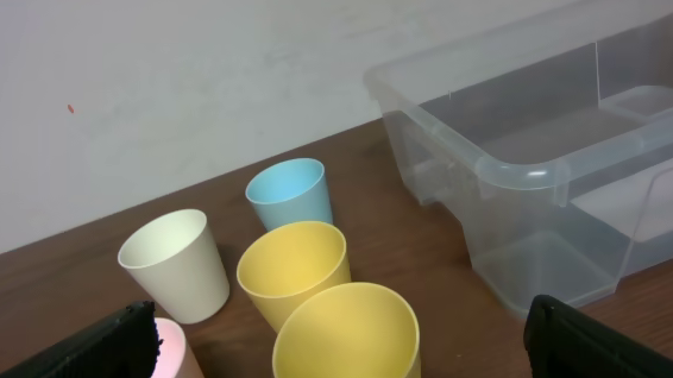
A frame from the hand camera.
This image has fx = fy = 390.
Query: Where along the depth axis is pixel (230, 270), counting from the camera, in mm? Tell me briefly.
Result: The camera is separated from pixel (230, 270) by 407 millimetres.
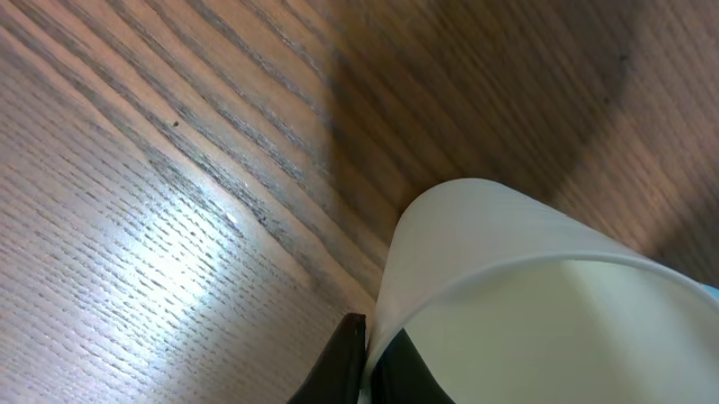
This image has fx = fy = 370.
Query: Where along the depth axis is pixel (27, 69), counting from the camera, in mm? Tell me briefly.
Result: The camera is separated from pixel (27, 69) by 117 millimetres.
